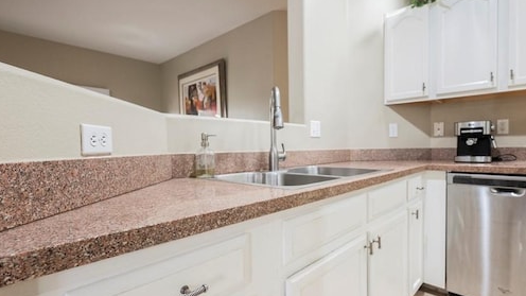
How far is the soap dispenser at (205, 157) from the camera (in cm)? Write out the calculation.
Opposite edges: (205, 132), (204, 177)
True span ≈ 19.6 cm
Span in the image = √((205 - 204)² + (177 - 132)²) = 45 px
Focal length ≈ 280 px
Distance = focal length × true span / span in the image = 280 × 19.6 / 45 = 122.0 cm
